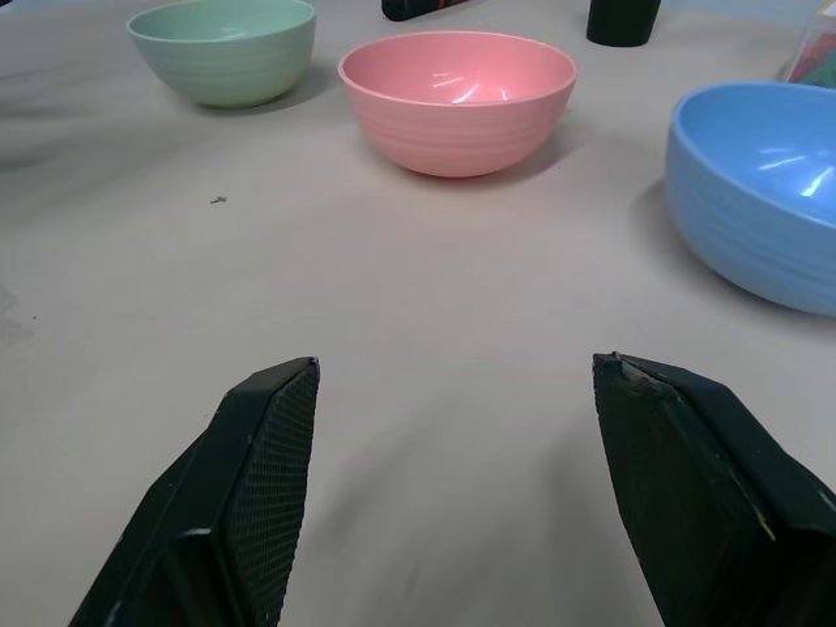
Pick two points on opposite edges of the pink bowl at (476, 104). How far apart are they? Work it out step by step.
Actual size ~ 10.7 cm
Edge pixels: (352, 104), (564, 104)
Size in the image = 564 - 352 = 212 px
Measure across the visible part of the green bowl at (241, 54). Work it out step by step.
Actual size ~ 11.1 cm
Edge pixels: (141, 54), (311, 54)
Size in the image = 311 - 141 = 170 px
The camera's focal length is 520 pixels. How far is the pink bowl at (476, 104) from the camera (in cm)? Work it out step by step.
Depth = focal length * actual size / size in the image = 520 * 10.7 / 212 = 26.2 cm
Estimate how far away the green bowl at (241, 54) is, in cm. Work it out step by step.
Depth = focal length * actual size / size in the image = 520 * 11.1 / 170 = 34.0 cm
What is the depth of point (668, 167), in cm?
21.5
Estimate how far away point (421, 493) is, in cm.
14.3
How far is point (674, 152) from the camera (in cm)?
20.6
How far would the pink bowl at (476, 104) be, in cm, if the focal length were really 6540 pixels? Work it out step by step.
Depth = focal length * actual size / size in the image = 6540 * 10.7 / 212 = 330.1 cm
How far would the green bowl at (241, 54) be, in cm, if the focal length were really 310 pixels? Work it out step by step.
Depth = focal length * actual size / size in the image = 310 * 11.1 / 170 = 20.2 cm
